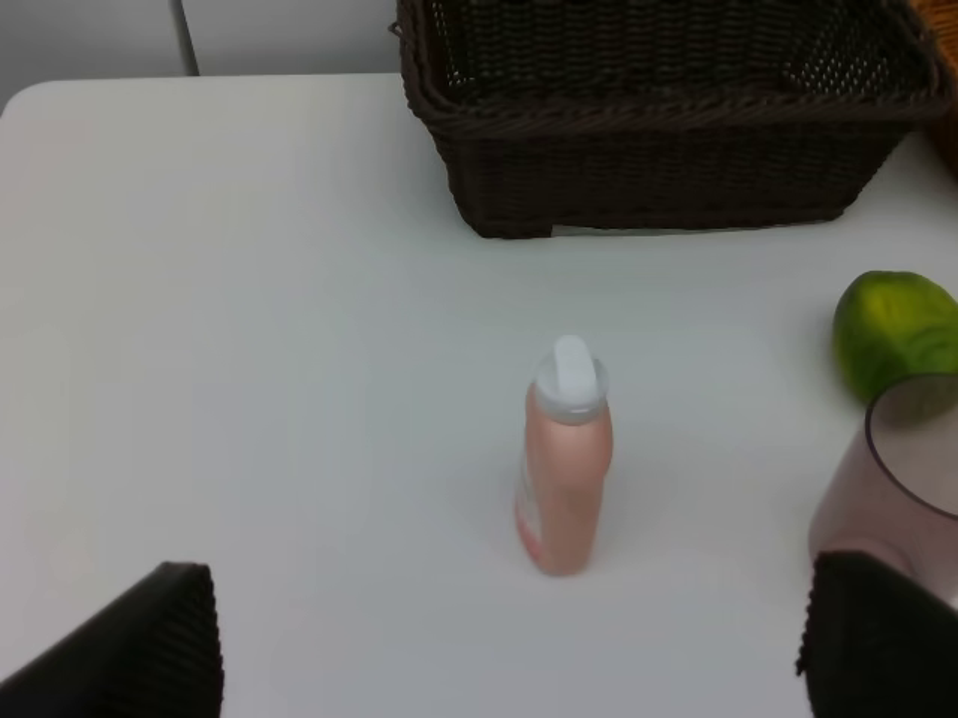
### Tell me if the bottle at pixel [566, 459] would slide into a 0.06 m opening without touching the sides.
yes

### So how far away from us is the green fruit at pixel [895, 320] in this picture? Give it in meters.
~0.436 m

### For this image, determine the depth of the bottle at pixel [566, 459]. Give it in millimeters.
~340 mm

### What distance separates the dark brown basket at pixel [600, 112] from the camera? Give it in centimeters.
~45.2 cm

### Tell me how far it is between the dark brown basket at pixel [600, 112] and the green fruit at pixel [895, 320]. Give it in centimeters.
~17.4 cm

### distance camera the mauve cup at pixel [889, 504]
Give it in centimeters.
~33.4 cm

